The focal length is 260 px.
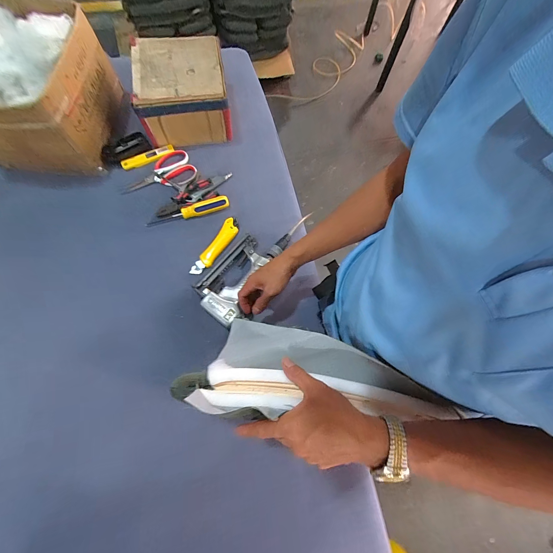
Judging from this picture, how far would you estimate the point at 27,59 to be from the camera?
542 millimetres

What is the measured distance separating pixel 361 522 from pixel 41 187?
1014 mm

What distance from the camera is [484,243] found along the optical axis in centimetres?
18.9

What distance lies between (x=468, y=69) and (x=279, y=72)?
6.262 feet

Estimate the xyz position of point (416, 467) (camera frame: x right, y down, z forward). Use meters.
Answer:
(0.140, 0.191, 0.260)

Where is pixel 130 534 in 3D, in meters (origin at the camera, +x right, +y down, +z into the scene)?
(-0.238, 0.421, 0.425)

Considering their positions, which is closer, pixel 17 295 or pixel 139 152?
pixel 17 295

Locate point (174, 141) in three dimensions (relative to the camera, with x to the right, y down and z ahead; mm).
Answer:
(-267, -355, 682)

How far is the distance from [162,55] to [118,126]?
202mm

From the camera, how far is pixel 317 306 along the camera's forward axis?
0.584 m

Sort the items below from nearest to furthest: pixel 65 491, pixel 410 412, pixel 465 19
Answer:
pixel 465 19
pixel 410 412
pixel 65 491

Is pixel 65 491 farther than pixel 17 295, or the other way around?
pixel 17 295

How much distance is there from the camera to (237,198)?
665 millimetres

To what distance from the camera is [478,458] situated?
25.2cm

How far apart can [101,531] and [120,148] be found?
80.4 cm

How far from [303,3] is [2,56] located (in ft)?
6.746

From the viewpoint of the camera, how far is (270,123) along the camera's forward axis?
0.807 metres

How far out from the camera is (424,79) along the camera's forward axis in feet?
0.836

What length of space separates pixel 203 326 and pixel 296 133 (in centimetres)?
153.3

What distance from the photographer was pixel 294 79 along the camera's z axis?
5.737 feet

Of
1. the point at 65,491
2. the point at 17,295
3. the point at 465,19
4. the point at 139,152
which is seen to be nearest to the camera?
the point at 465,19

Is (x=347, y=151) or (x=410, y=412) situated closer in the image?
(x=410, y=412)

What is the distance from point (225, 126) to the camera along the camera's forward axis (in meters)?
0.676
